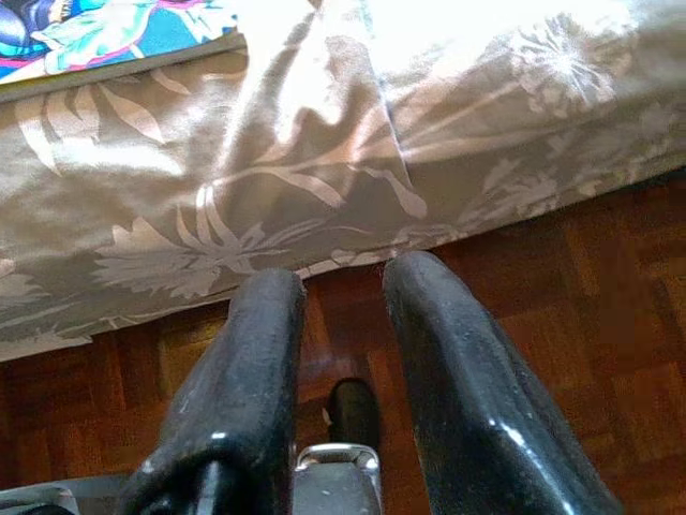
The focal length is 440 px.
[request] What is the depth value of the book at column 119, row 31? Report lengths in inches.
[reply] It's roughly 10.2 inches from the lens.
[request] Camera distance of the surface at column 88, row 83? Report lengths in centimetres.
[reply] About 26.3 centimetres.
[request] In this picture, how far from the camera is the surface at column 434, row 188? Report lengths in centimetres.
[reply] About 35.9 centimetres.
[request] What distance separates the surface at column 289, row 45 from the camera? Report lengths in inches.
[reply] The surface at column 289, row 45 sits about 10.5 inches away.
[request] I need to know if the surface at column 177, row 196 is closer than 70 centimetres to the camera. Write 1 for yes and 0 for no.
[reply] 1
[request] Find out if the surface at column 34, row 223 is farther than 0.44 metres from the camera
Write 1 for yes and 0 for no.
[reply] 0
